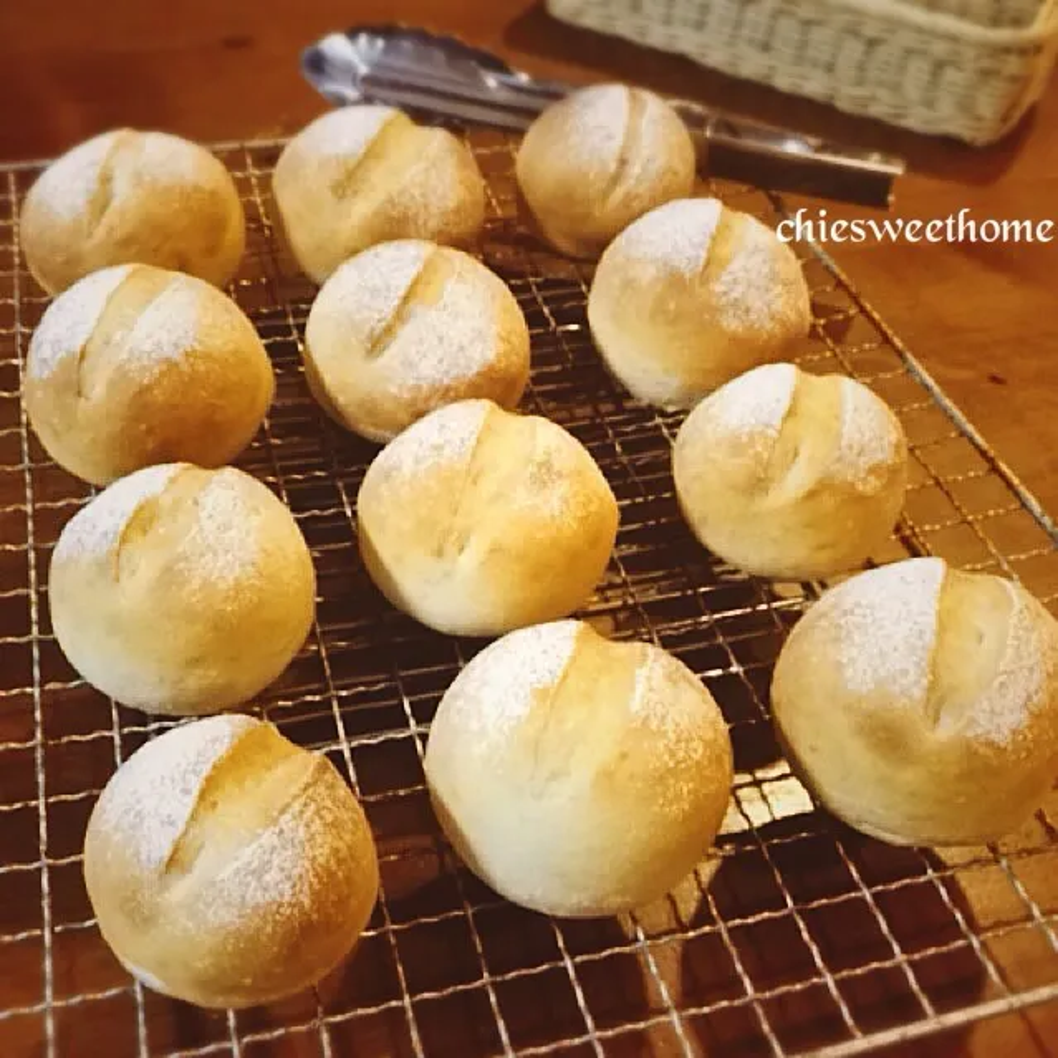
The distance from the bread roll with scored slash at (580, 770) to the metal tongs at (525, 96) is 33.9 centimetres.
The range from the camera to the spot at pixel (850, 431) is 49.5 centimetres.
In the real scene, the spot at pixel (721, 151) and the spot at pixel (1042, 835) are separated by 29.2 centimetres, point to point.
